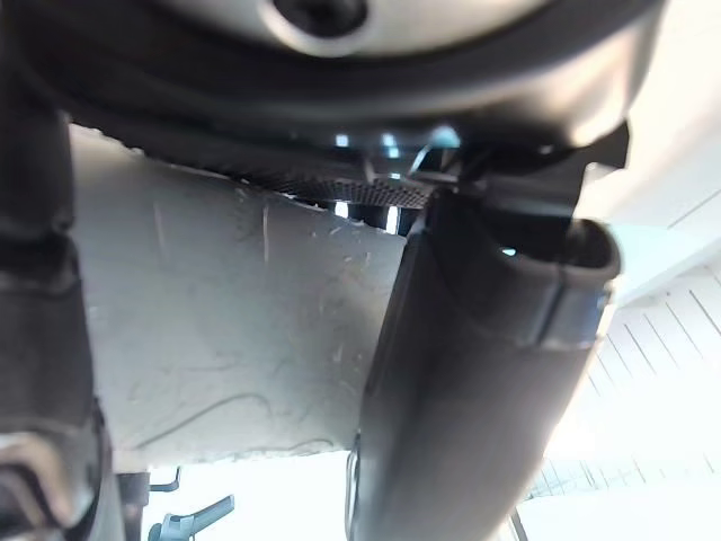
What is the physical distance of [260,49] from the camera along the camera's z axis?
0.04 m

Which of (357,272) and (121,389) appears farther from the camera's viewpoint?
(357,272)

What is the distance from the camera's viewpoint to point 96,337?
6.5cm

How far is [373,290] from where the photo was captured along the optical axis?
88 mm

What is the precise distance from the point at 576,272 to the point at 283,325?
0.197ft

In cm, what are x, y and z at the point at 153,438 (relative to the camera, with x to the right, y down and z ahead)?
(-4.5, 3.1, 6.9)

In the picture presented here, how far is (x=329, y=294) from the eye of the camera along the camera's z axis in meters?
0.08

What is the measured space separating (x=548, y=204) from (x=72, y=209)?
0.08 meters

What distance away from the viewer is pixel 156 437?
0.07 meters

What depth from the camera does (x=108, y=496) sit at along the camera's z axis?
69 mm

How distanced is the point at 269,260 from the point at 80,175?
39mm

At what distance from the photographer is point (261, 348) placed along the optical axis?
77 millimetres

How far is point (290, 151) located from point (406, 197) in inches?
1.17

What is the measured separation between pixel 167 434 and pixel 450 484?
5.7 centimetres

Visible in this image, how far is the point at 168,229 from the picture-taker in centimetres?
7.3

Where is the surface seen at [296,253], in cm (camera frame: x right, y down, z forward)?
(-1.9, -0.7, 8.3)

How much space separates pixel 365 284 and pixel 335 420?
34 millimetres

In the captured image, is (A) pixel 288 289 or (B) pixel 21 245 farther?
(A) pixel 288 289

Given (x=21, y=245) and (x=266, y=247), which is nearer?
(x=21, y=245)

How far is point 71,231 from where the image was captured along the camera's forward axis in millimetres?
64

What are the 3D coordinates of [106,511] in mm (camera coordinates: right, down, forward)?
(-55, 46, 69)
